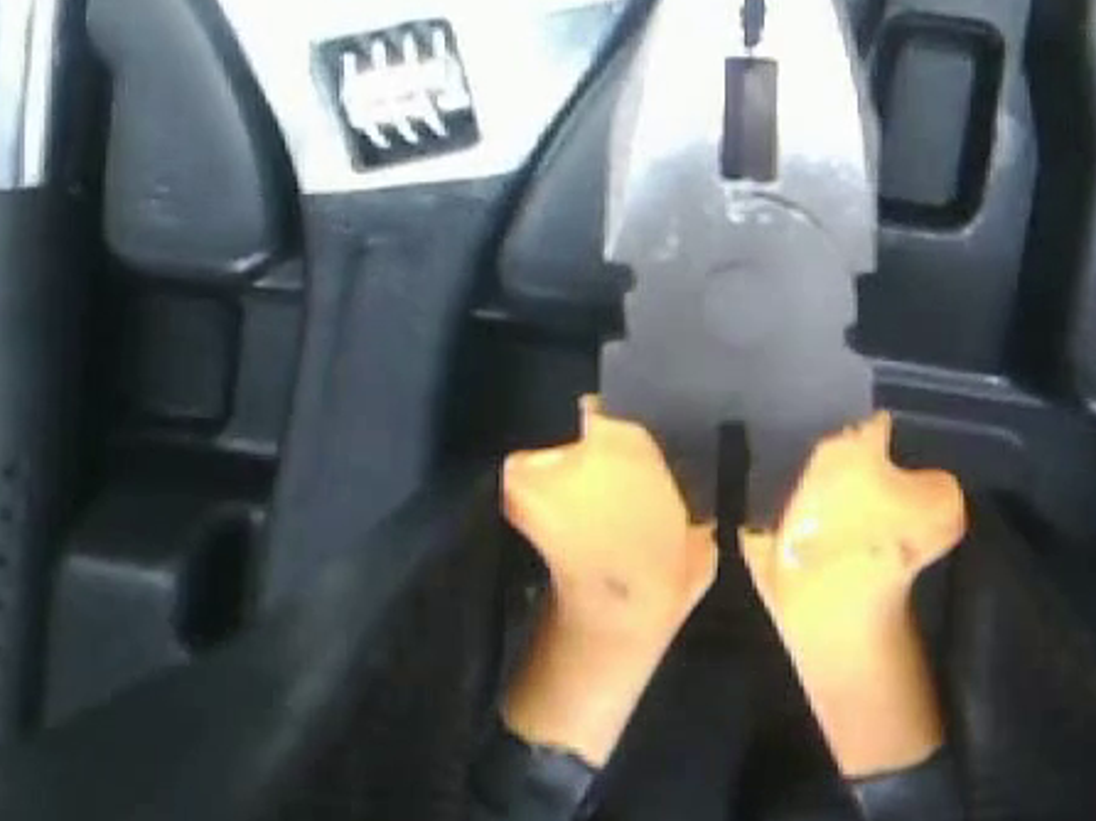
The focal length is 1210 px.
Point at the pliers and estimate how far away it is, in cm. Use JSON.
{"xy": [740, 217], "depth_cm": 11.3}
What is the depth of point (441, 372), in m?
0.147
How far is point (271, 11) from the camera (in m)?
0.140
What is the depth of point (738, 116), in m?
0.112
